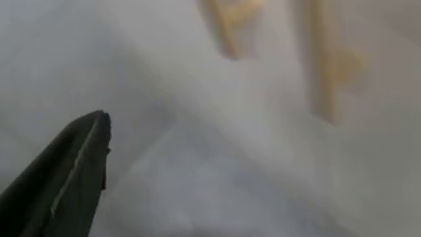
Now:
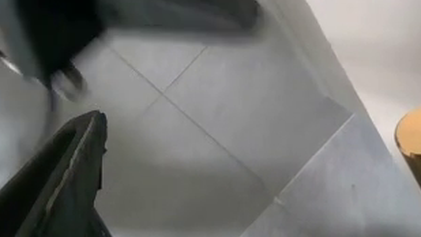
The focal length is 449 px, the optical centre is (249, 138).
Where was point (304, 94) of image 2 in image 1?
[123, 104]
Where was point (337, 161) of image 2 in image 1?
[163, 164]
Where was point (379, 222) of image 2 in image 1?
[203, 221]
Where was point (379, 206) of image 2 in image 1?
[203, 206]
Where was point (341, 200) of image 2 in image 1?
[169, 202]
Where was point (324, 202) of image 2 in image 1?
[153, 204]
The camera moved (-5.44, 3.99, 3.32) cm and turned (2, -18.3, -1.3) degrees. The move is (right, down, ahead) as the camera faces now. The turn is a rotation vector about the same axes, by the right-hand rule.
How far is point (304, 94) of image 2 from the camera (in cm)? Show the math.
In image 1: (123, 104)
Lens distortion: small
With the camera's turn undone = (123, 104) rotated by (-2, 18.3, 1.3) degrees = (270, 120)
Shift in x = 270 − 304 = -34 px
Pixels from centre = 270 − 249 = 21 px
Depth = (focal length × move right − pixels from centre × move ahead) ÷ shift = (449 × (-5.44) − 21 × 3.32) ÷ (-34) = (-2442.56 − 69.72) ÷ (-34) = -2512.28 ÷ (-34) = 73.9 cm
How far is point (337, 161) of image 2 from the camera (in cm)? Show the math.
In image 1: (163, 164)
Lens distortion: small
With the camera's turn undone = (163, 164) rotated by (-2, 18.3, 1.3) degrees = (307, 179)
Shift in x = 307 − 337 = -30 px
Pixels from centre = 307 − 249 = 58 px
Depth = (focal length × move right − pixels from centre × move ahead) ÷ shift = (449 × (-5.44) − 58 × 3.32) ÷ (-30) = (-2442.56 − 192.56) ÷ (-30) = -2635.12 ÷ (-30) = 87.8 cm
